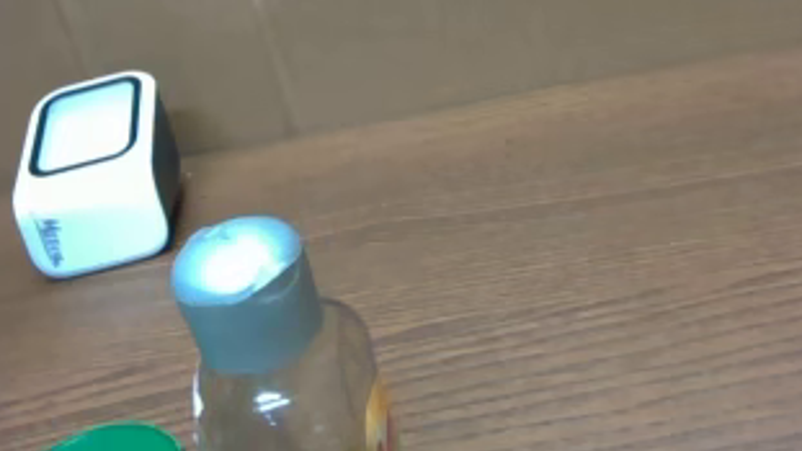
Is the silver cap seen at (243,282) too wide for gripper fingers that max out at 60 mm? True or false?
False
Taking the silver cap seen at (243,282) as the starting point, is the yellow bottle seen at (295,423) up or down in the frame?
Down
